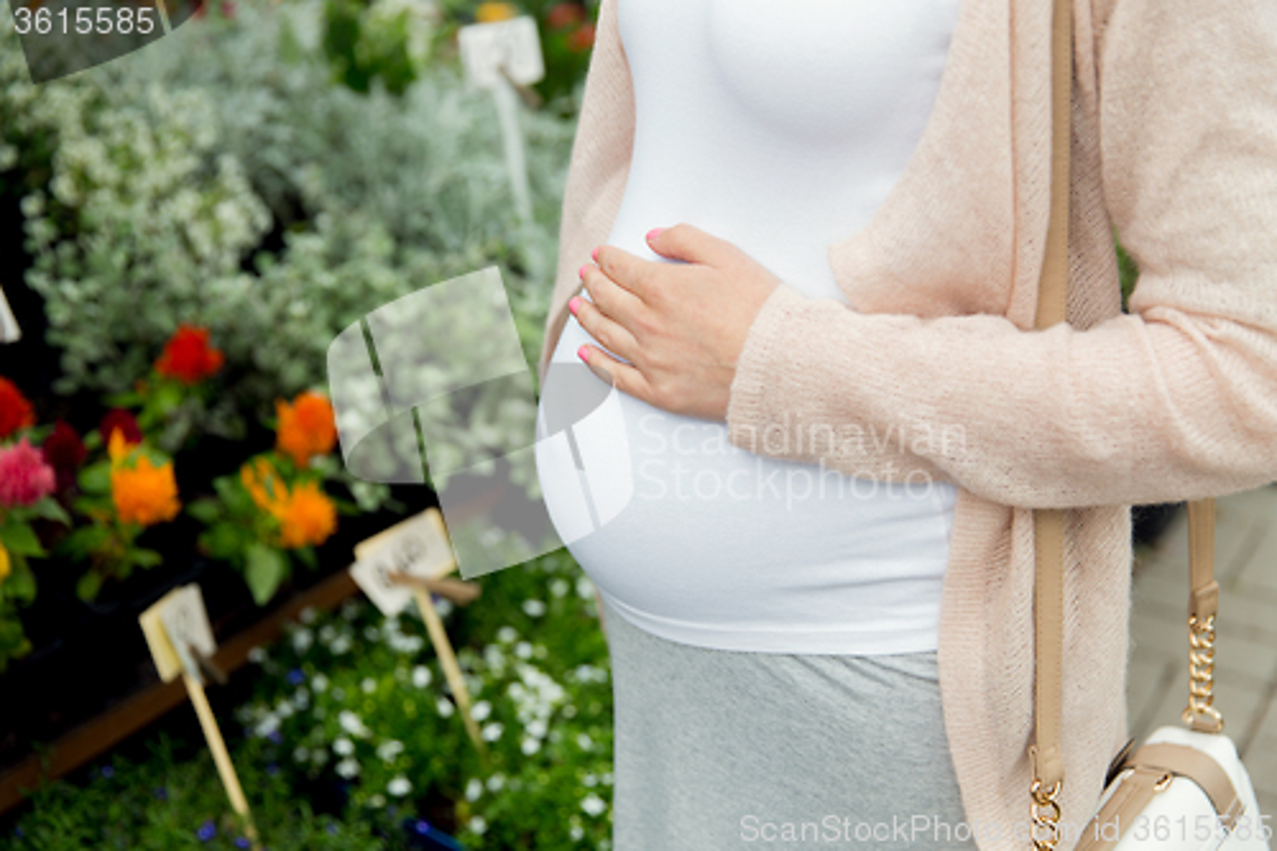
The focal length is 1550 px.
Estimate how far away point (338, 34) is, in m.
1.89
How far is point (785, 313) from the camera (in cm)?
77.8
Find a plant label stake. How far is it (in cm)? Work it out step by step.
Position in the image: (420, 578)
Edge pixels: (394, 527), (486, 752)
Size in pixels = √((486 - 394)² + (752 - 527)²) = 243 px
Real size ≈ 21.0 cm
Distance = focal length × real size / size in pixels = 1550 × 21.0 / 243 = 134.0 cm
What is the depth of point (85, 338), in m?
1.59
